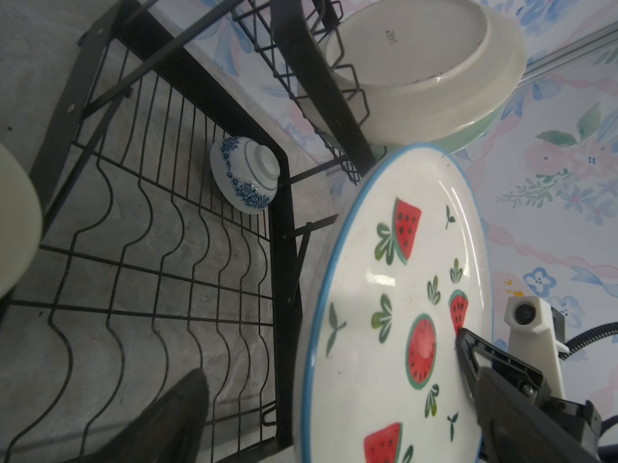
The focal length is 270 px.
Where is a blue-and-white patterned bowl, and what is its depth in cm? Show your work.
Location: (244, 162)
Opposite edges: (219, 187), (275, 157)
Size in the image = √((275 − 219)² + (187 − 157)²) = 64 px
Real size ≈ 9.2 cm
Distance from the camera = focal length × real size / size in the image = 270 × 9.2 / 64 = 38.8 cm
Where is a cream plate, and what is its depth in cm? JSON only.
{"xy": [382, 394], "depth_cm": 13.0}
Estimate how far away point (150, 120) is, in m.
0.334
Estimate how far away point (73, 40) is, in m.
0.280
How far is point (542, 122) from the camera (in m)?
0.721
